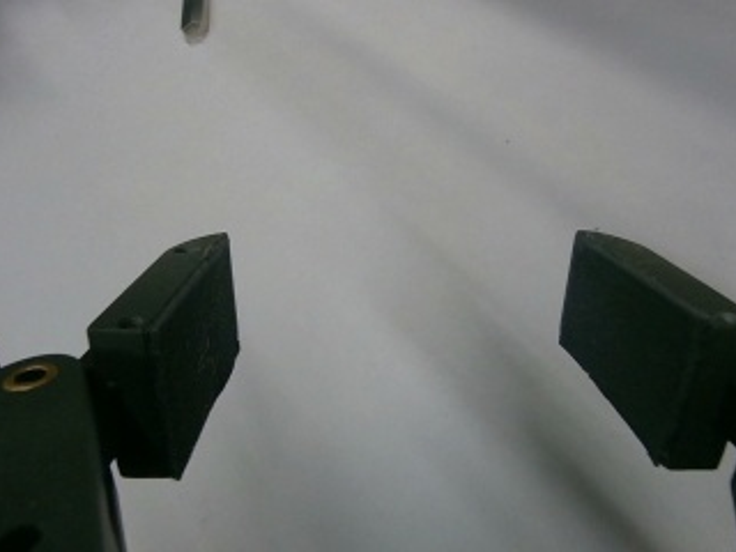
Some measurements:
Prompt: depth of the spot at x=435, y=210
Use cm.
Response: 16.6 cm

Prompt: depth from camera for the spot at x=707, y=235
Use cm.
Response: 13.8 cm

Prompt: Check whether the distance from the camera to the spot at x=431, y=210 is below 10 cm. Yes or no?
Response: No

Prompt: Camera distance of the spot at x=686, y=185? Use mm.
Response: 146 mm

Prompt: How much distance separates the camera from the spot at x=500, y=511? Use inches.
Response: 4.9 in

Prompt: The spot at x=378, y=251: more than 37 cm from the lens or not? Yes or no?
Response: No

